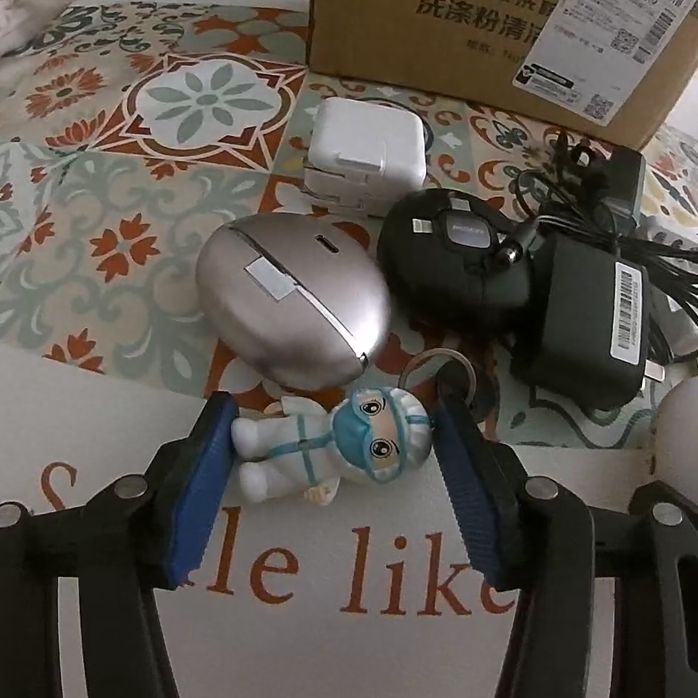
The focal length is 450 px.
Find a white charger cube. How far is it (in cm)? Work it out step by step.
Pixel: (366, 149)
Endpoints: (310, 145), (426, 170)
Span in the image = sqrt((426 - 310)**2 + (170 - 145)**2) = 119 px
Physical span ~ 4.4 cm
Distance = focal length * physical span / span in the image = 450 * 4.4 / 119 = 16.6 cm
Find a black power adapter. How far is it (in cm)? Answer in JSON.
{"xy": [580, 342], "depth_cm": 12.5}
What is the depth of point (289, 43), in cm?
25.8
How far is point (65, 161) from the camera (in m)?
0.178
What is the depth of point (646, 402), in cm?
14.7
